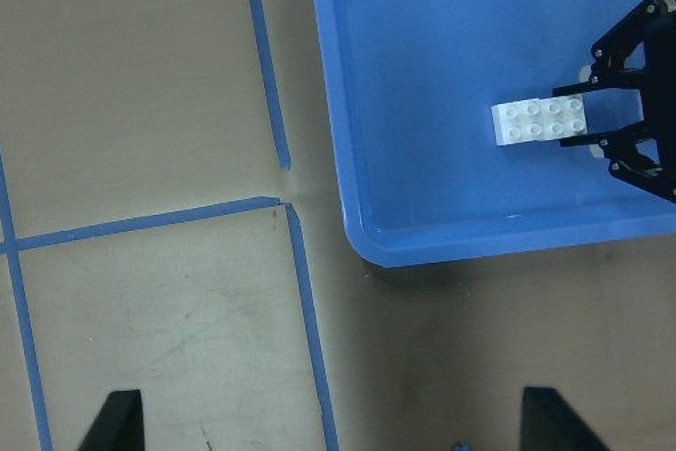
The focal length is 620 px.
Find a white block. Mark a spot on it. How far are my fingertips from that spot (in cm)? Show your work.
Where the fingertips would meet: pixel (335, 394), depth ≈ 16.0 cm
White block: pixel (552, 118), depth ≈ 47.9 cm
Ahead = object depth - fingertip depth = 47.9 - 16.0 = 31.9 cm
Right of the fingertips ≈ 19.2 cm
Down from the fingertips ≈ -9.9 cm
Straight-line distance = sqrt(ahead^2 + right^2 + down^2) = sqrt(31.9^2 + 19.2^2 + (-9.9)^2) = 38.5 cm
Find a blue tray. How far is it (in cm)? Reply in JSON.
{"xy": [458, 11], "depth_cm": 50.1}
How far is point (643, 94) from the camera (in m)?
0.409
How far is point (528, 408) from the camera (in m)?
0.141
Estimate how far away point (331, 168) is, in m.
0.510
